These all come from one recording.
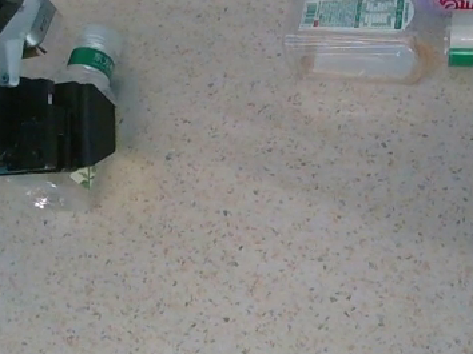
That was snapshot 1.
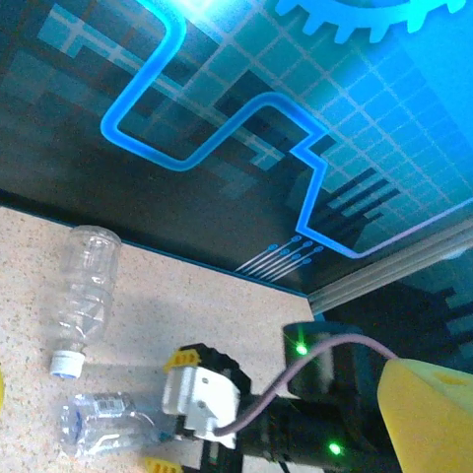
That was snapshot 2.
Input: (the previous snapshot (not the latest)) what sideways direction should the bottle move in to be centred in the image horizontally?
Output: left
